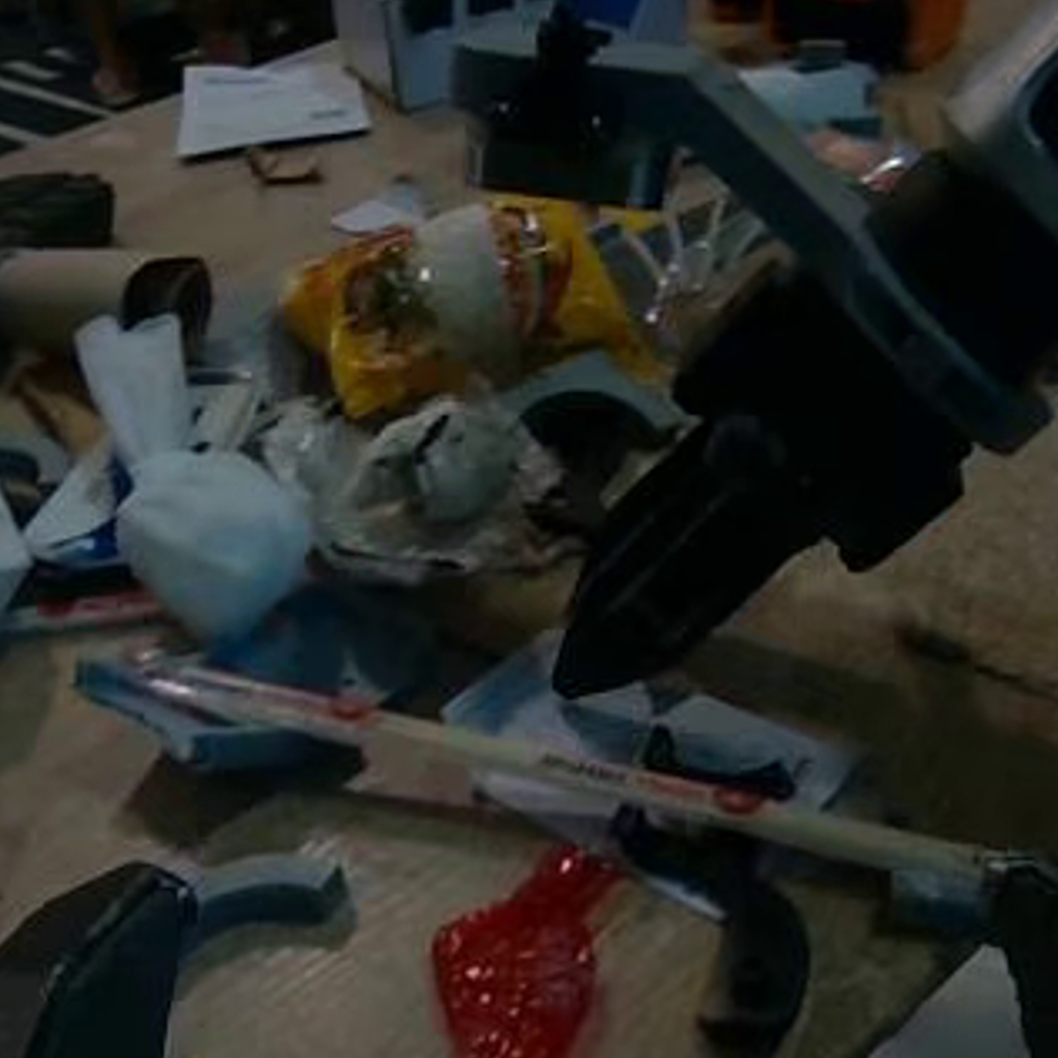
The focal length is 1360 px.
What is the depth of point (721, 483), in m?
0.28
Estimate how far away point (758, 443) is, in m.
0.27
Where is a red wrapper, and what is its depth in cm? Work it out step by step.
Position in the image: (527, 972)
Edges: (432, 969), (593, 1003)
Span in the image = √((593 − 432)² + (1003 − 969)²) = 165 px
True span ≈ 3.3 cm
Distance = focal length × true span ÷ span in the image = 1360 × 3.3 ÷ 165 = 27.2 cm
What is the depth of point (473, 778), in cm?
31.7
